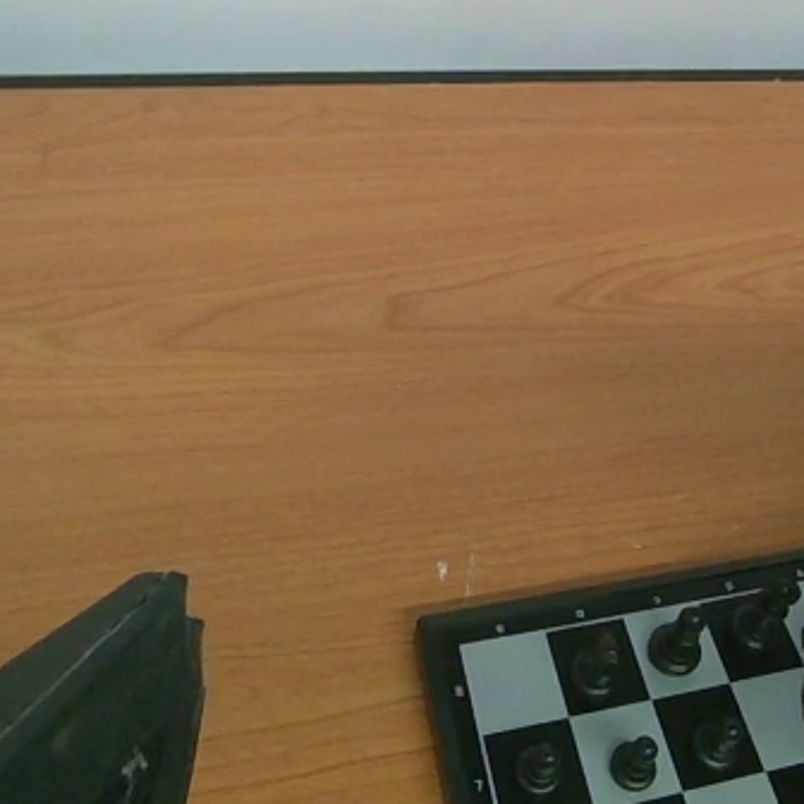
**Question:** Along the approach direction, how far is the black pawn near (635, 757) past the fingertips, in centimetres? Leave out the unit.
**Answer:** 14.6

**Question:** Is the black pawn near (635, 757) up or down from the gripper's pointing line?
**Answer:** down

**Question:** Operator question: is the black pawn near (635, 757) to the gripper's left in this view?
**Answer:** no

